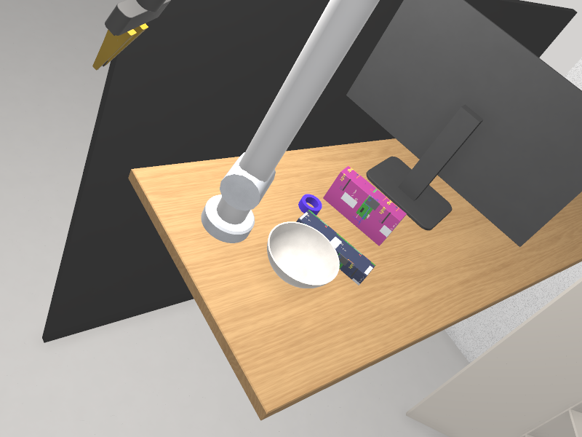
Camera distance of the monitor seen at (471, 119)? I need it in meters.
That's 1.28 m.

Find the distance between the bowl seen at (302, 255) and the monitor seen at (471, 119). I need it in meters.
~0.51 m

distance from camera to the bowl seen at (302, 255)? I need it in meters.
Looks like 1.16 m.

What depth does the camera see point (162, 3) at? I need it in meters.
That's 0.89 m.

Say how much deeper point (58, 407) sits than point (463, 138). I need it in meters.
Point (58, 407) is farther by 0.35 m.

Estimate the distance that separates point (375, 18) and the box seen at (364, 205). I need it in meters.
I get 0.48 m.

Tell me how far into the scene the box seen at (364, 205) sits, measured from the camera. I need it in meters.
Close to 1.26 m.

Check which of point (353, 277) and point (453, 168) is farther from the camera.
Probably point (453, 168).

